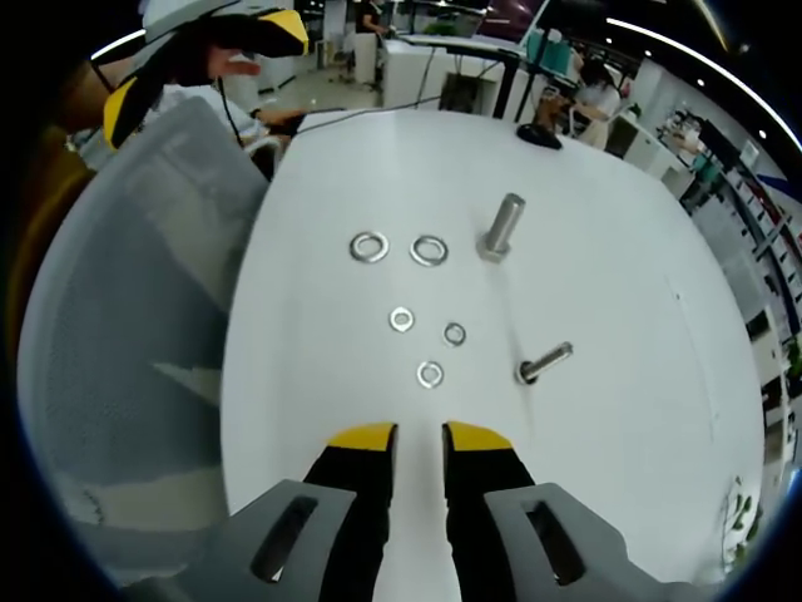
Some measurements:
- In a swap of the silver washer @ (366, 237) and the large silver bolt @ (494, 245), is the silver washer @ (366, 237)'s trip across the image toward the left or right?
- right
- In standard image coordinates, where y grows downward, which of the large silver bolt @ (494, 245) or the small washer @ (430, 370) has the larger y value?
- the small washer
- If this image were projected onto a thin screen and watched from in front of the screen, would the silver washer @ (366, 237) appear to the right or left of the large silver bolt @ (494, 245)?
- left
